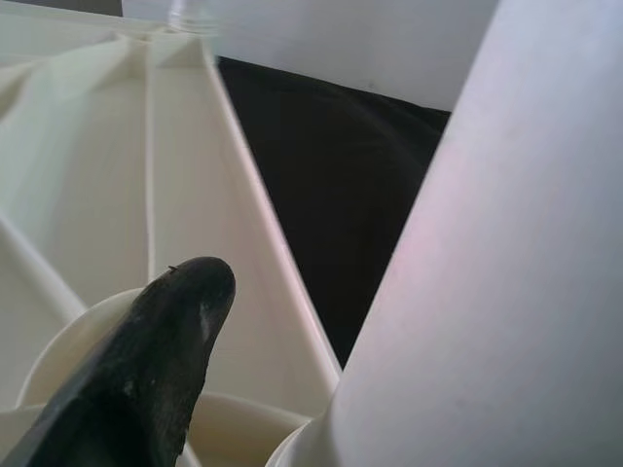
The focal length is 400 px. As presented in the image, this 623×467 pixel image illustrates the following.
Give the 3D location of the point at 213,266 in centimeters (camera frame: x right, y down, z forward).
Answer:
(-2.3, 0.9, 9.1)

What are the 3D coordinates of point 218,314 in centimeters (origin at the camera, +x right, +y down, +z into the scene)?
(-2.1, 1.9, 8.7)

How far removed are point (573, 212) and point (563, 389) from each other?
0.102 feet

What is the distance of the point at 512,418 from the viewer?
0.068 meters

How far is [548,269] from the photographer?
58 mm

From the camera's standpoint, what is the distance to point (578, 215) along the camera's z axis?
7.1 centimetres

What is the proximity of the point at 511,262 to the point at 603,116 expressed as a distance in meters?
0.034

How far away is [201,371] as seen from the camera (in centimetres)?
8.1

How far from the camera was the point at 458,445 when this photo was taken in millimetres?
76

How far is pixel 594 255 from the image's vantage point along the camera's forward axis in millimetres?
68

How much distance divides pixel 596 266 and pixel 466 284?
21mm

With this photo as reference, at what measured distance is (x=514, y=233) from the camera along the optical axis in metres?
0.079

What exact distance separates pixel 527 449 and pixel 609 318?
30 mm

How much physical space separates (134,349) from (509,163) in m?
0.080

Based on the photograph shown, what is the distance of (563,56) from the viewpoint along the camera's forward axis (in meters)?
0.056

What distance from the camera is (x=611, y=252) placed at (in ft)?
0.219

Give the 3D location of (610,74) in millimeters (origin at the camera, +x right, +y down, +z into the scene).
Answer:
(49, -26, 65)
